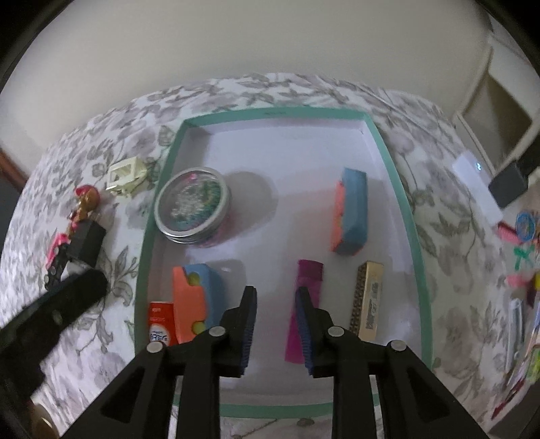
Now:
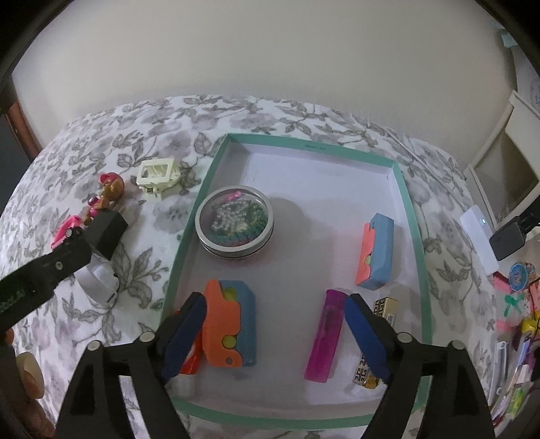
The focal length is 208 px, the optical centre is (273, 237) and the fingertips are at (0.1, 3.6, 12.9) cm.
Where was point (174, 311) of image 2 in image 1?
[148, 304]
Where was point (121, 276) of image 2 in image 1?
[106, 279]
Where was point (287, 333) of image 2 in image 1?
[261, 312]
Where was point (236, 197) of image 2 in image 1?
[192, 179]
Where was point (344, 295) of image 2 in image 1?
[317, 264]
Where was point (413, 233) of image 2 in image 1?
[395, 186]
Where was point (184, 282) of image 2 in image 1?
[156, 274]
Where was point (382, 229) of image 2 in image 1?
[351, 185]
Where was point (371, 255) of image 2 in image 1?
[342, 215]
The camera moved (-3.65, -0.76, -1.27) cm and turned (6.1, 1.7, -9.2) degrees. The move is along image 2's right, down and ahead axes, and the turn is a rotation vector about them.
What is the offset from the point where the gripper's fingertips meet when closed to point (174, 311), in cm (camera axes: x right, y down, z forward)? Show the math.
Match in image 1: (148, 304)
Lens distortion: too large to triangulate
Depth by eye ≈ 15.2 cm
Right of the camera ≈ -8.2 cm
Down from the camera ≈ 6.1 cm
From the fingertips = (right, down, depth) − fingertips = (-8.2, 6.1, 15.2) − (0.1, 3.6, 12.9) = (-8.3, 2.5, 2.3) cm
Would the fingertips close on that exact spot? no
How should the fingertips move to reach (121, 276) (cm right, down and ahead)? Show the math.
Match in image 1: (106, 279)
Lens distortion: too large to triangulate
Depth by eye ≈ 17.5 cm
Right of the camera ≈ -16.1 cm
Down from the camera ≈ 4.1 cm
From the fingertips = (right, down, depth) − fingertips = (-16.1, 4.1, 17.5) − (0.1, 3.6, 12.9) = (-16.2, 0.5, 4.6) cm
Would the fingertips close on that exact spot? no
